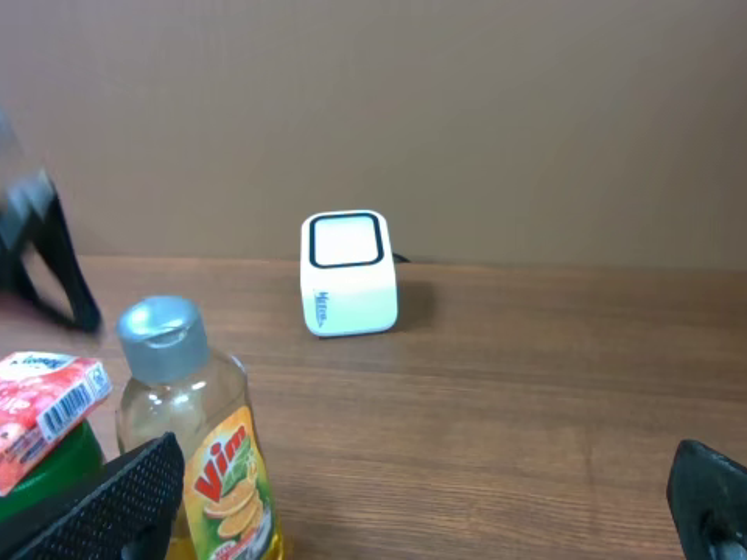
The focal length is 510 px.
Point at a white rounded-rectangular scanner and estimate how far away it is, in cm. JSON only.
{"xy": [346, 254], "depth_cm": 49.9}
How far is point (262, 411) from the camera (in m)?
0.396
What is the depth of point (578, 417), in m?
0.379
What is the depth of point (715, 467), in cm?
8.1
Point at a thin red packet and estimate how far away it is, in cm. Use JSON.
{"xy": [3, 419], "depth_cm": 22.7}
